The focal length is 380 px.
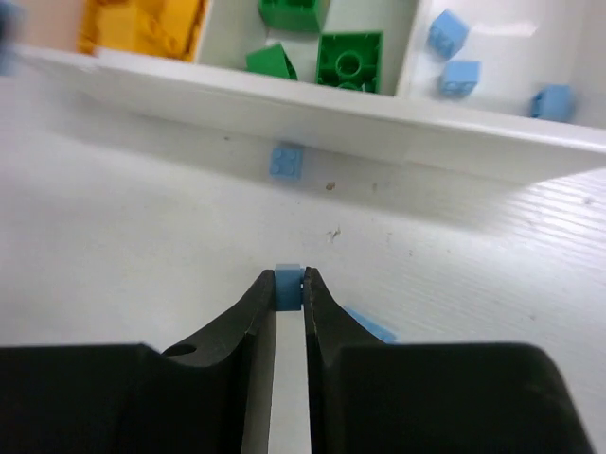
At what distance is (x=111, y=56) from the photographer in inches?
5.25

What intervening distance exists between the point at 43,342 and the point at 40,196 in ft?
0.321

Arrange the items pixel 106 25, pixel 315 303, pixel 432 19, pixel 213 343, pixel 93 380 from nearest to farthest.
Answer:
pixel 93 380, pixel 213 343, pixel 315 303, pixel 106 25, pixel 432 19

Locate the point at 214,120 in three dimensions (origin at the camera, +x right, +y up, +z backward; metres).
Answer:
(-0.049, 0.059, -0.203)

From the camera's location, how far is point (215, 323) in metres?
0.093

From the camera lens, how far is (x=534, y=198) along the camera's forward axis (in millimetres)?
187

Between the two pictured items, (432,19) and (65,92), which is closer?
(432,19)

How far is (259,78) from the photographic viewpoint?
0.121 meters

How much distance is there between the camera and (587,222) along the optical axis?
18.1 centimetres

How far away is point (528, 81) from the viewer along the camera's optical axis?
0.188 m

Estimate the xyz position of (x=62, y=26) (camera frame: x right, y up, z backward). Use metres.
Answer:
(-0.127, 0.107, -0.195)

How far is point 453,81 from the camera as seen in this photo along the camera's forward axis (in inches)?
7.08

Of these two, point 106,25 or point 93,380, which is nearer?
point 93,380

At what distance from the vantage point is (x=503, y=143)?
118mm

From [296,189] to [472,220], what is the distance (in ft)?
0.312

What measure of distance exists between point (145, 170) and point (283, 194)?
9.2 cm

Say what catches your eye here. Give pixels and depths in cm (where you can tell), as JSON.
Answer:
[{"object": "tray", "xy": [398, 128]}, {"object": "tiny light blue lego", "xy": [289, 288], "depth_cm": 13.6}]

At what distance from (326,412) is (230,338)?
0.115ft
